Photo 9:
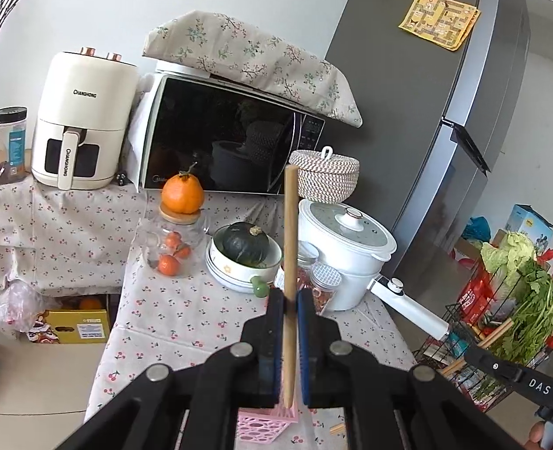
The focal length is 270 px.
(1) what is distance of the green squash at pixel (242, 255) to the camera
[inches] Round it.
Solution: 21 inches, roughly.
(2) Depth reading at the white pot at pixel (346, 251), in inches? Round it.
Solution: Depth: 19 inches.
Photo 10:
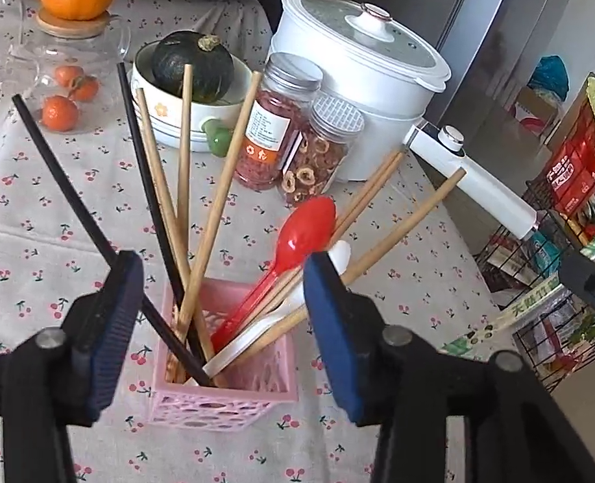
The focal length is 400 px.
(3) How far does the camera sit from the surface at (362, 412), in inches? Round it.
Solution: 3 inches, roughly.
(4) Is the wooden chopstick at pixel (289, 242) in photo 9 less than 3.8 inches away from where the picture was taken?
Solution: No.
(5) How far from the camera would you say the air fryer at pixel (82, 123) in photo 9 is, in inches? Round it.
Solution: Around 16 inches.
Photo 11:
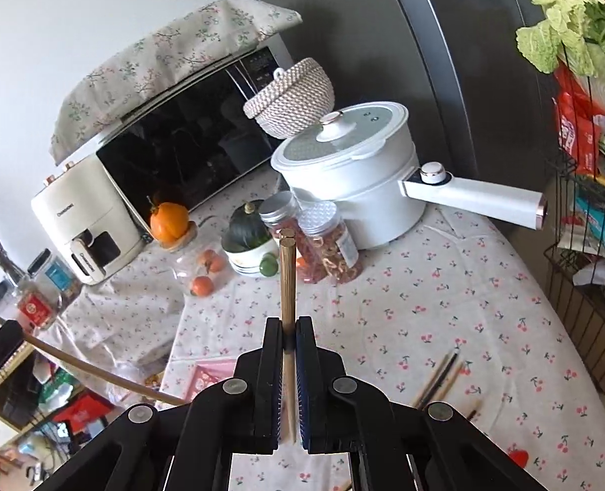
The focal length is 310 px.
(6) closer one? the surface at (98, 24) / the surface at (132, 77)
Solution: Going with the surface at (132, 77).
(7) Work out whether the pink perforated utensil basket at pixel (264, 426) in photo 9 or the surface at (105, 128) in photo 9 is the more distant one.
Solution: I'd go with the surface at (105, 128) in photo 9.
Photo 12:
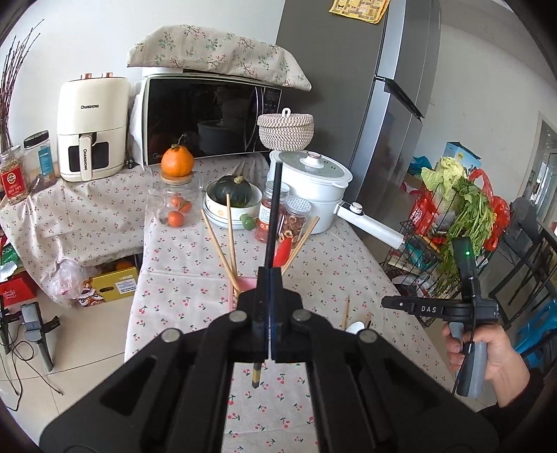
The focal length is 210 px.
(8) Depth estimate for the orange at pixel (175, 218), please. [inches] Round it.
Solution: Looks like 20 inches.
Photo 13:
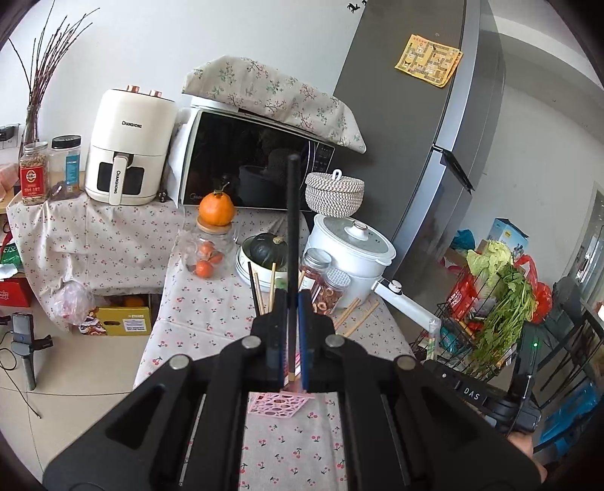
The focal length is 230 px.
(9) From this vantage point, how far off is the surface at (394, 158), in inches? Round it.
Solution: The camera is 29 inches from the surface at (394, 158).
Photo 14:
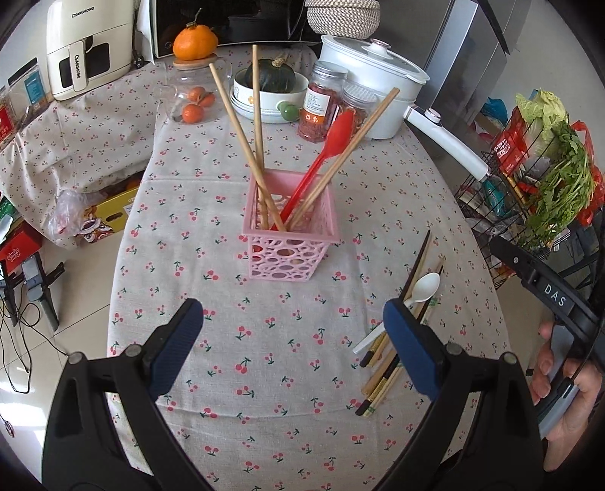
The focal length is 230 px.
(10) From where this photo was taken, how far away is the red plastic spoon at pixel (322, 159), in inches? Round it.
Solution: 8 inches or so.
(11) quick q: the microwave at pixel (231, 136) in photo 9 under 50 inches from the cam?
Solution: Yes.
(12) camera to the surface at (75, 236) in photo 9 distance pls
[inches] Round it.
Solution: Roughly 19 inches.
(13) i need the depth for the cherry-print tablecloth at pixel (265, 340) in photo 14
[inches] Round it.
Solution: About 9 inches.
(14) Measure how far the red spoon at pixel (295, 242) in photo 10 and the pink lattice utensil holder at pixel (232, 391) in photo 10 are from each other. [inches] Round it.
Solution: Best guess: 4 inches.
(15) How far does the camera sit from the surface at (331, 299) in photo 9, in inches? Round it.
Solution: 19 inches, roughly.
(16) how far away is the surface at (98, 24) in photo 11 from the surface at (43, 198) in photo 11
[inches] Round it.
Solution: That's roughly 22 inches.
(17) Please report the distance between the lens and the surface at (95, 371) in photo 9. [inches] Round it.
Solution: The camera is 20 inches from the surface at (95, 371) in photo 9.
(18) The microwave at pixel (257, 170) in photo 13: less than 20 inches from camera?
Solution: No.
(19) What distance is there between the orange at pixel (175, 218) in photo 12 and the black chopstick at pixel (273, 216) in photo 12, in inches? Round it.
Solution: Close to 17 inches.
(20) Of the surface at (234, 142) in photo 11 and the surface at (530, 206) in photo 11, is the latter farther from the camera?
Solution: No.
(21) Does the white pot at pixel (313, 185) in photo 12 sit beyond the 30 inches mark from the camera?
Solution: No.
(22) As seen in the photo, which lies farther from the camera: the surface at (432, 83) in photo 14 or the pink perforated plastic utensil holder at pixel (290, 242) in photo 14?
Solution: My answer is the surface at (432, 83) in photo 14.
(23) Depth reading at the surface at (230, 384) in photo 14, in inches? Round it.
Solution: The depth is 8 inches.
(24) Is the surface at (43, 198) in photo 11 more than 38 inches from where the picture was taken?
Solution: No.
